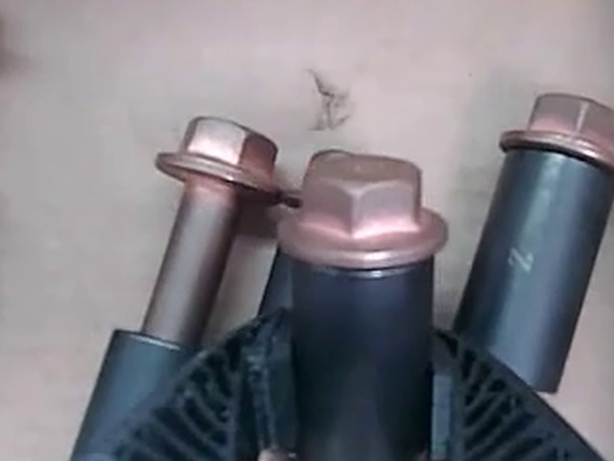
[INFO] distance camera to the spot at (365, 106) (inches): 6.5
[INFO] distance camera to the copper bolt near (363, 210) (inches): 4.3
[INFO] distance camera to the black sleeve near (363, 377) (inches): 4.6
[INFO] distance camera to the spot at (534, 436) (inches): 4.1
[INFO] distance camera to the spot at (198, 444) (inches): 4.2
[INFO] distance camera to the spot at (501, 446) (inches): 4.1
